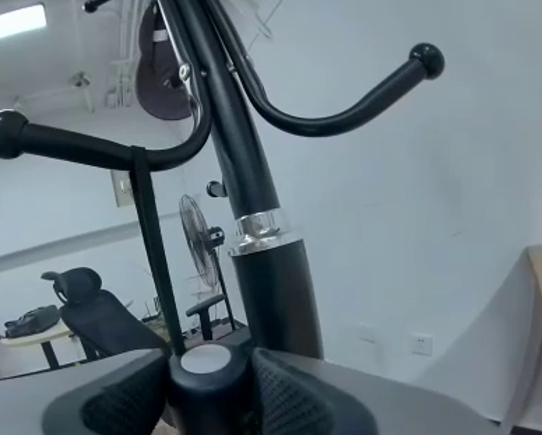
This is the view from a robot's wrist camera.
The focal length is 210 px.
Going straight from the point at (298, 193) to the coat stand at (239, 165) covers 1.12 meters.
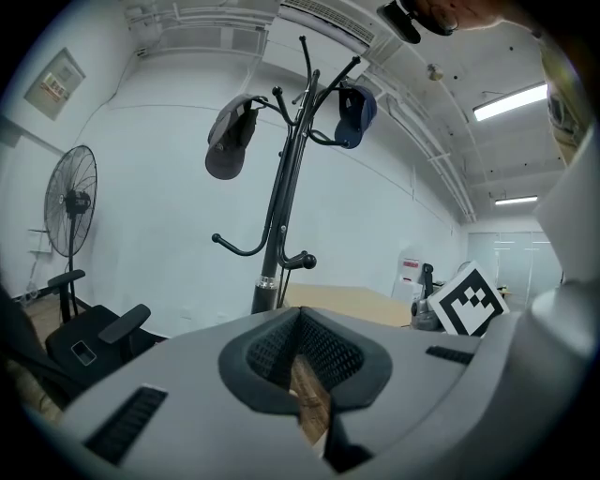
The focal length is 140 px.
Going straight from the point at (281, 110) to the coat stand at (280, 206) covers 0.23 meters.
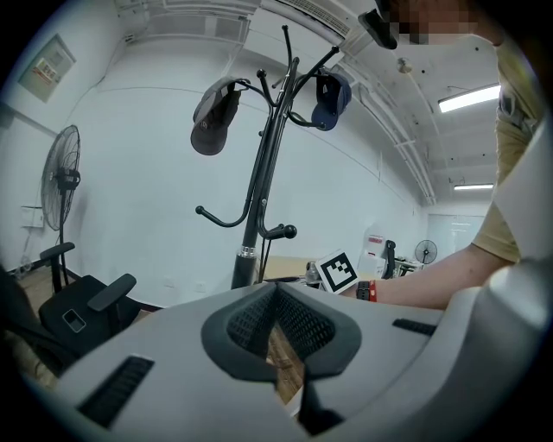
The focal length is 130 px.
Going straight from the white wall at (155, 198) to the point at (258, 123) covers 1.15 meters.
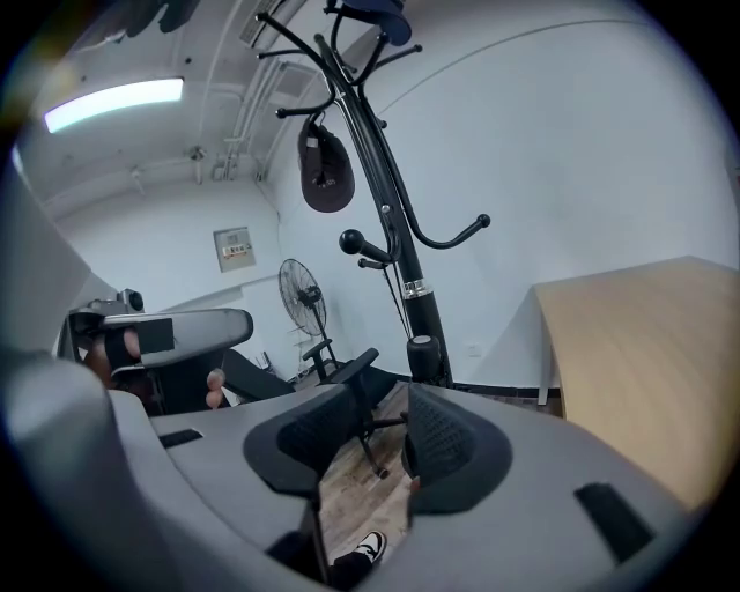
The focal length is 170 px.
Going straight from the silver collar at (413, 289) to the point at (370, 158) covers 0.21 meters.
